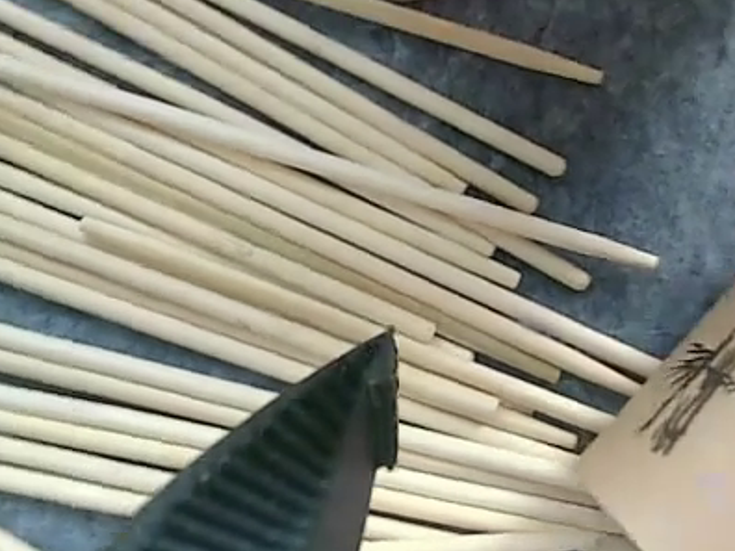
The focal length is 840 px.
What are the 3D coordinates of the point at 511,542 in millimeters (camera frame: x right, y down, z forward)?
(35, 65, 205)

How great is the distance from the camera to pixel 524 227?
21.0 cm

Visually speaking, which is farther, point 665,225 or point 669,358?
point 665,225

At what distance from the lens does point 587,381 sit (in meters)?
0.213

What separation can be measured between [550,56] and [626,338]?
0.077m

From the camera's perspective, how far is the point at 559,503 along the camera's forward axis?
8.23 inches

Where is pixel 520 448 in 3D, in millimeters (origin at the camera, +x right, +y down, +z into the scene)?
(38, 43, 209)

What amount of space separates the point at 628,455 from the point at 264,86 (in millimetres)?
127

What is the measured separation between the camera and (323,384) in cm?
11.9

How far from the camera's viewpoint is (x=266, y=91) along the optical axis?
21.8 cm

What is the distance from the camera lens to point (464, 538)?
0.207m

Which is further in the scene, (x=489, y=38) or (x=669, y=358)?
(x=489, y=38)

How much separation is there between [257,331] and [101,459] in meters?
0.049

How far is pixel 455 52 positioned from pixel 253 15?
54 millimetres

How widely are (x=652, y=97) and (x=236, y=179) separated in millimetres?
112

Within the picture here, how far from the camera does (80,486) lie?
0.698 ft

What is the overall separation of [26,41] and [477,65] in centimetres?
11.8

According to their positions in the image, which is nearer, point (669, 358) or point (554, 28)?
point (669, 358)

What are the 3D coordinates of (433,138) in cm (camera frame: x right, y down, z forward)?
(1.7, -3.6, 21.6)

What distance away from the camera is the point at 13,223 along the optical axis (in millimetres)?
216

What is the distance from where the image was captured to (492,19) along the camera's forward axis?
0.222m
